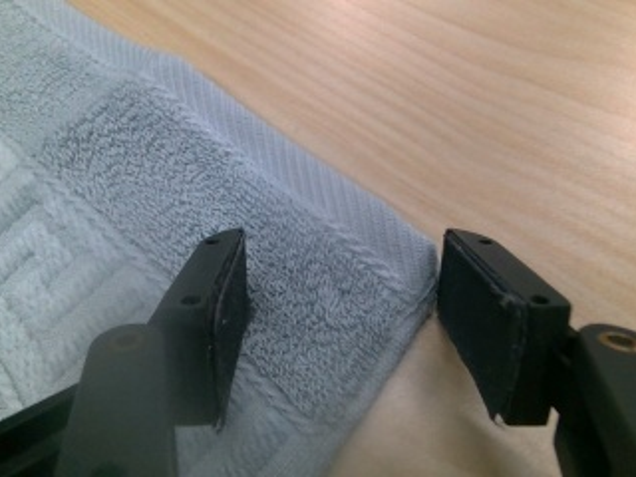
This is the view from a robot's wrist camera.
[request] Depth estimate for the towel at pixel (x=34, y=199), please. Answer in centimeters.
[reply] Approximately 12.3 cm.
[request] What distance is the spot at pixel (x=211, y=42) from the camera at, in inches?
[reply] Approximately 6.2 in.
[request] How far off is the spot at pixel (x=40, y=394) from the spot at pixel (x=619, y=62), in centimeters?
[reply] Approximately 19.7 cm.
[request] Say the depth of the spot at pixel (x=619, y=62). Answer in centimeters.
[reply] Approximately 14.9 cm.
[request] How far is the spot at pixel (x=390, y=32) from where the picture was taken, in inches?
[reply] Approximately 6.2 in.
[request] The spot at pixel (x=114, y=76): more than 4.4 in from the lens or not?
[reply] Yes.
